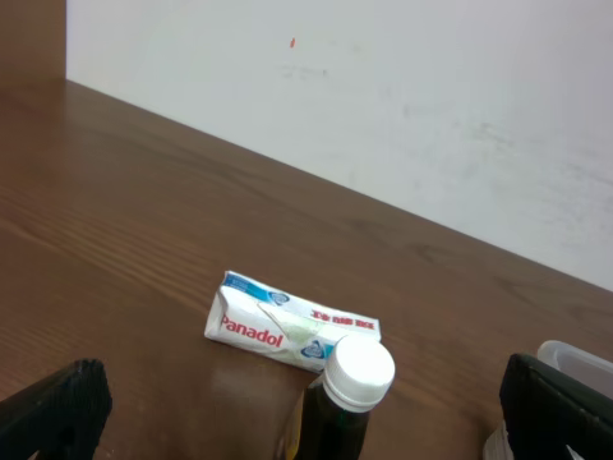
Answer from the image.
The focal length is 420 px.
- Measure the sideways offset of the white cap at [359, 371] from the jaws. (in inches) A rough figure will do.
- Right: 1 in.
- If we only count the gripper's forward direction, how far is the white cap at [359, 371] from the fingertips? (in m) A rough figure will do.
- 0.07 m.
